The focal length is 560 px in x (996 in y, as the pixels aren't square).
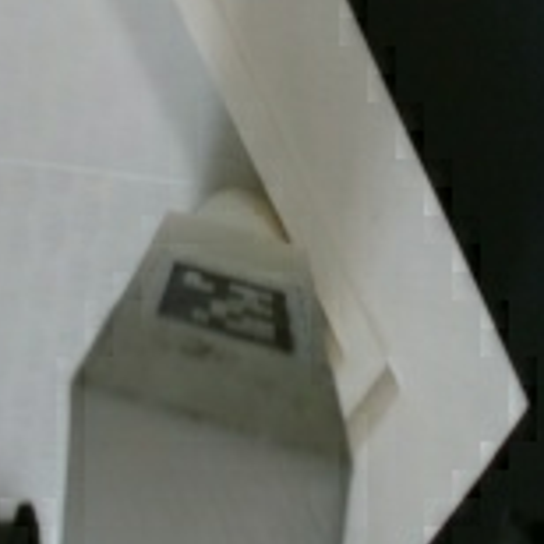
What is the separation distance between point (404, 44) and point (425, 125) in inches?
0.51

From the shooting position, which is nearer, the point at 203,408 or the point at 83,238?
the point at 203,408

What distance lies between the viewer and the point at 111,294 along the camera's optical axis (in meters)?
0.15

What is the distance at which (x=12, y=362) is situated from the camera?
15.3cm

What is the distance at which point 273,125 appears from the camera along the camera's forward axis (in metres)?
0.12

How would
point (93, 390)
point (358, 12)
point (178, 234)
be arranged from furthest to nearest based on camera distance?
point (358, 12) > point (178, 234) > point (93, 390)

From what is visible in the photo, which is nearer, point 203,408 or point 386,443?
point 203,408

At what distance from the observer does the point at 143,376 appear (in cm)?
6.4

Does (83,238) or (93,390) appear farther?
(83,238)

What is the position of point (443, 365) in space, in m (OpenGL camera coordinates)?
(0.037, -0.012, -0.125)

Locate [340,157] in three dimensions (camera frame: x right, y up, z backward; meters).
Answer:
(0.015, 0.014, -0.120)

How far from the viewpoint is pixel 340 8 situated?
0.12 metres

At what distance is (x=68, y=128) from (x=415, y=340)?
93 mm

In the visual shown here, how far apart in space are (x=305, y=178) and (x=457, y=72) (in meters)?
0.05

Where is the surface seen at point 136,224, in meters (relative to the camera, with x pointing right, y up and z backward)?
(-0.037, 0.007, -0.149)

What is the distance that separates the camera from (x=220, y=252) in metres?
0.11

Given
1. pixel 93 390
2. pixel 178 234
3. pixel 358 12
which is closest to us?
pixel 93 390

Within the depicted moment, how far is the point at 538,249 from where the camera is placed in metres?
0.15

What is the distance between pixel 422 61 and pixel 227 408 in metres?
0.10

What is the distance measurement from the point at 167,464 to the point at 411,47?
0.11m

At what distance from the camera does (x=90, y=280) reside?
150mm

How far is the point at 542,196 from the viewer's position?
14.9 centimetres
